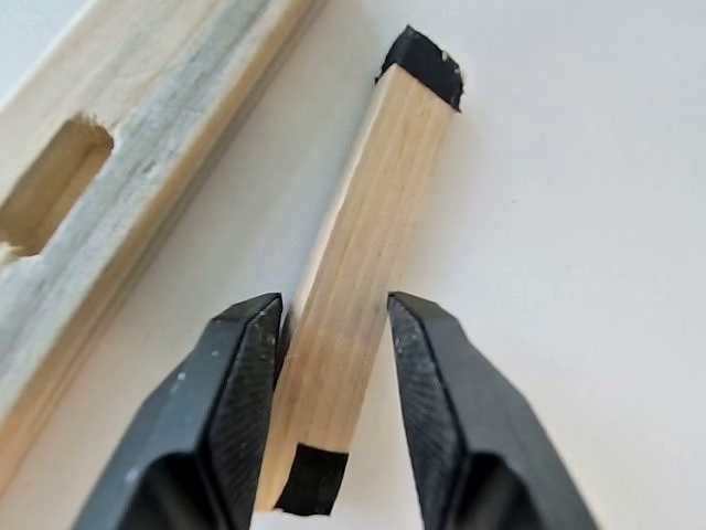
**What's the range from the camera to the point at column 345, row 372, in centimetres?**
The point at column 345, row 372 sits about 9.5 centimetres away.

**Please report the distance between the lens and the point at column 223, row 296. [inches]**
Maybe 4.1 inches.

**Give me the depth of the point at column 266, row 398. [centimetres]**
Looks like 7.9 centimetres.

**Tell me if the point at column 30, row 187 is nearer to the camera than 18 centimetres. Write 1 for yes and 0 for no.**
1

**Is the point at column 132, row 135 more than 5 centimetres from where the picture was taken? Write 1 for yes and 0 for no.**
1

